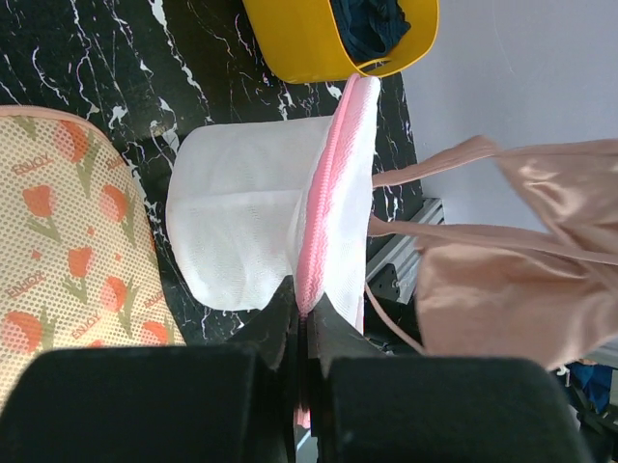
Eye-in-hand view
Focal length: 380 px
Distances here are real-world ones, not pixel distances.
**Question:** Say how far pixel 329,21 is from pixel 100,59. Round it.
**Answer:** About 0.19 m.

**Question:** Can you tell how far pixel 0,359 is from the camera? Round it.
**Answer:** About 0.24 m.

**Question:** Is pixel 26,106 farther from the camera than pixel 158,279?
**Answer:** Nope.

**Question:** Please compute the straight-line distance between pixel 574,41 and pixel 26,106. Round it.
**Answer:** About 0.63 m.

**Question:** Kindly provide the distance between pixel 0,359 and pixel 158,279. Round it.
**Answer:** About 0.12 m.

